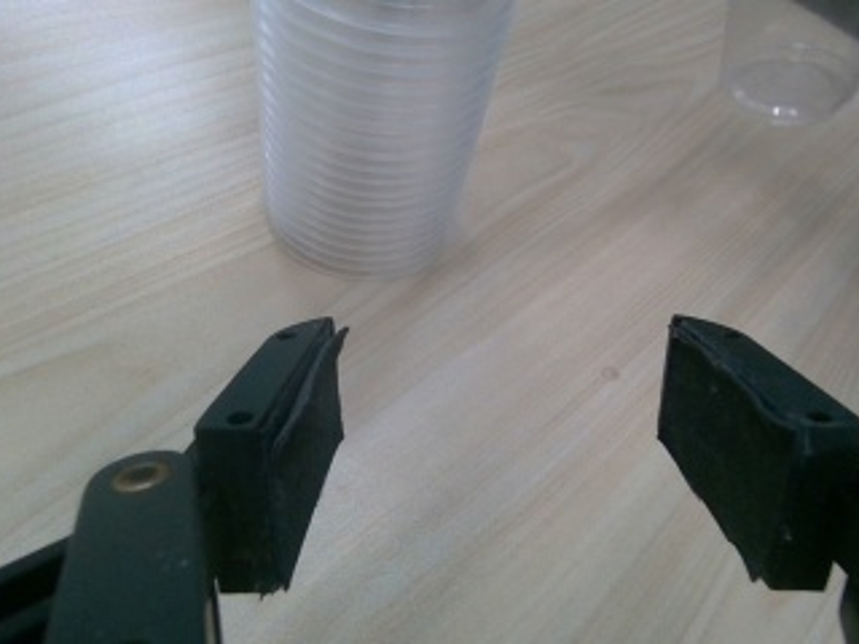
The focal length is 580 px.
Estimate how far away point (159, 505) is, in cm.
6.3
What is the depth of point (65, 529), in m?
0.144
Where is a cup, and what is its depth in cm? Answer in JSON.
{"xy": [377, 65], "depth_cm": 14.1}
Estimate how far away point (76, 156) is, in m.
0.212
